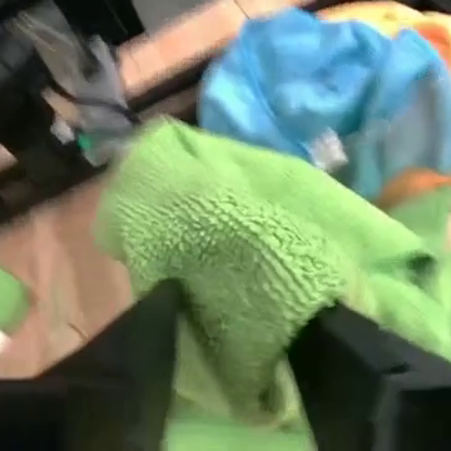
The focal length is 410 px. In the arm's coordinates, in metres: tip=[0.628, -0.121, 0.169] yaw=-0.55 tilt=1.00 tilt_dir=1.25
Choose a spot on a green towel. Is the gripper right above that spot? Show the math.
Green towel: pixel (226, 217)
Going straight down, the gripper lands at: (234, 295)
Error right in the picture ~ 0.006 m
Error up in the picture ~ 0.008 m
Picture right, in the arm's axes = (cos(yaw), sin(yaw)) = (cos(-0.55), sin(-0.55)) = (0.853, -0.523)
Picture up, in the arm's axes = (-sin(yaw), cos(yaw)) = (0.523, 0.853)
Move = error right * picture right + error up * picture up = 0.006 * (0.853, -0.523) + 0.008 * (0.523, 0.853) = (0.009, 0.004) m
New position = tip + move = (0.628, -0.121) + (0.009, 0.004) = (0.637, -0.117) m
Length of the move = sqrt(0.009**2 + 0.004**2) = 0.010 m
Lined up (within 0.02 m)? 0.010 < 0.02, so yes
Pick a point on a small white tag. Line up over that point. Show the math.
Small white tag: pixel (328, 155)
Going straight down, the gripper lands at: (234, 295)
Error right in the picture ~ 0.041 m
Error up in the picture ~ 0.133 m
Picture right, in the arm's axes = (cos(yaw), sin(yaw)) = (cos(-0.55), sin(-0.55)) = (0.853, -0.523)
Picture up, in the arm's axes = (-sin(yaw), cos(yaw)) = (0.523, 0.853)
Move = error right * picture right + error up * picture up = 0.041 * (0.853, -0.523) + 0.133 * (0.523, 0.853) = (0.105, 0.092) m
New position = tip + move = (0.628, -0.121) + (0.105, 0.092) = (0.733, -0.029) m
Length of the move = sqrt(0.105**2 + 0.092**2) = 0.140 m
Lined up before the move (within 0.02 m)? 0.140 >= 0.02, so no
